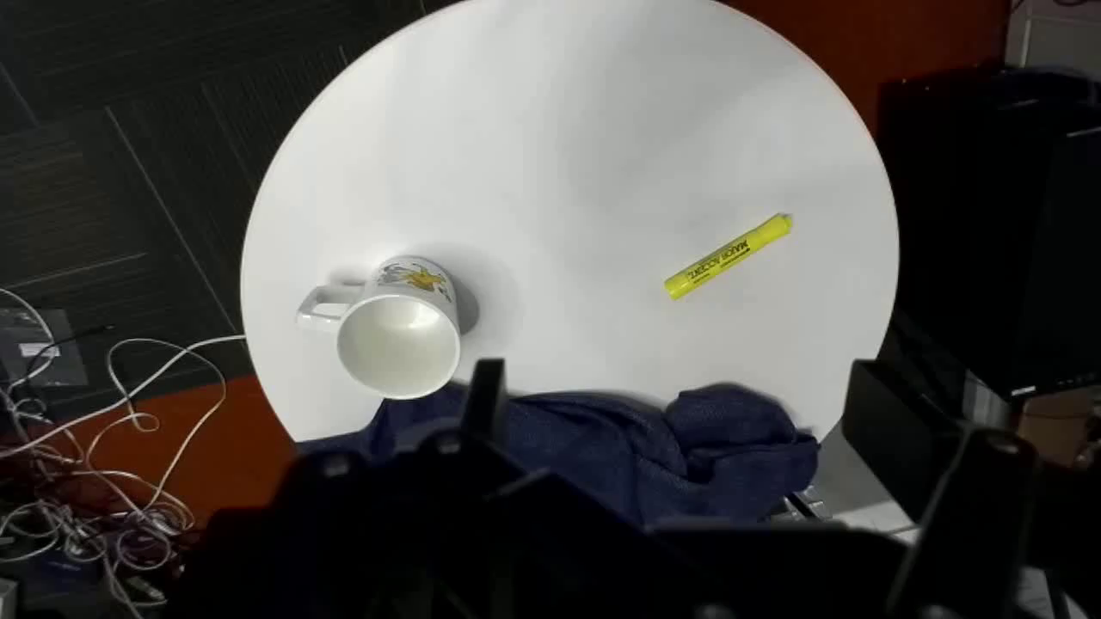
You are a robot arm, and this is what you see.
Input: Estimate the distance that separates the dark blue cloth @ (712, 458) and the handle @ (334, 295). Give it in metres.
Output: 0.394
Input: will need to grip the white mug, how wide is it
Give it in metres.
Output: 0.101
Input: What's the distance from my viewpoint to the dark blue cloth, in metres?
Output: 0.634
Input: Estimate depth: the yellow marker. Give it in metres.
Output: 0.544
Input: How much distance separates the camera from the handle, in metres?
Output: 0.528
